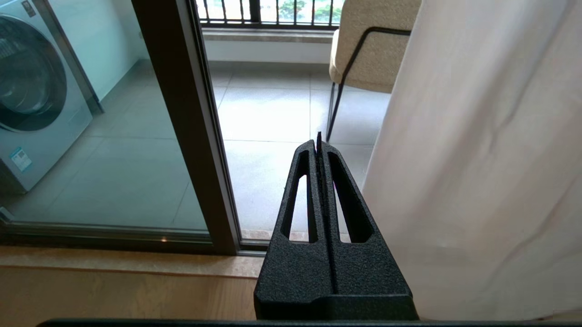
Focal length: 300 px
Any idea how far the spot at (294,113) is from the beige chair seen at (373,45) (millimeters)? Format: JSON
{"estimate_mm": 740}

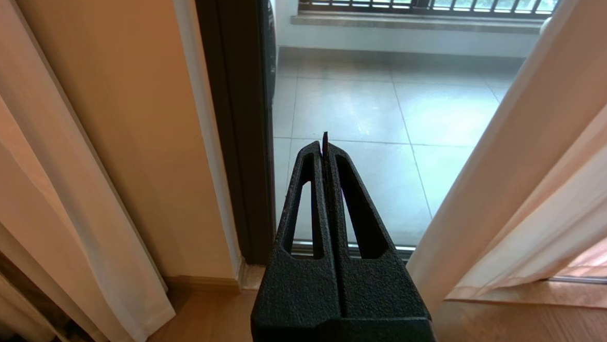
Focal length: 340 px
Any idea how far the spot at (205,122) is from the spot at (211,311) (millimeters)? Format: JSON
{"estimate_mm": 723}

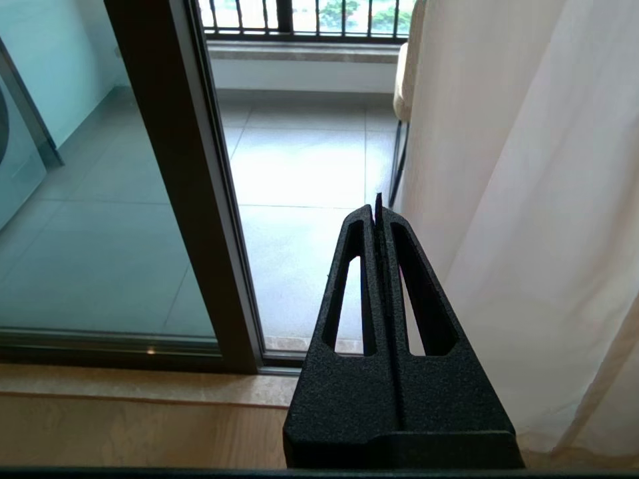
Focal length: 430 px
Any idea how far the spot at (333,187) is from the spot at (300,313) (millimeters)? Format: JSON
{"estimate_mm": 634}

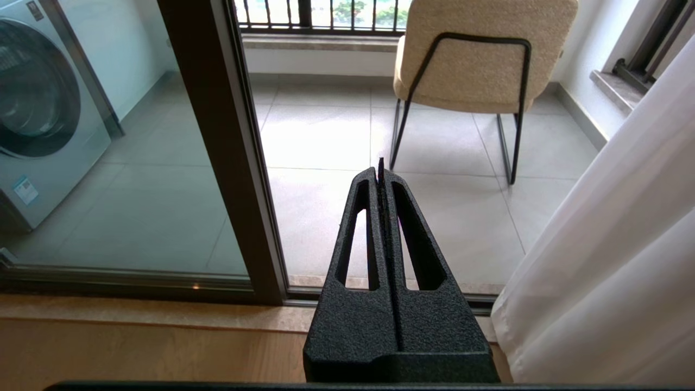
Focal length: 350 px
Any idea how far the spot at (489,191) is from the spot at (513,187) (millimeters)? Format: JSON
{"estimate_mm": 121}

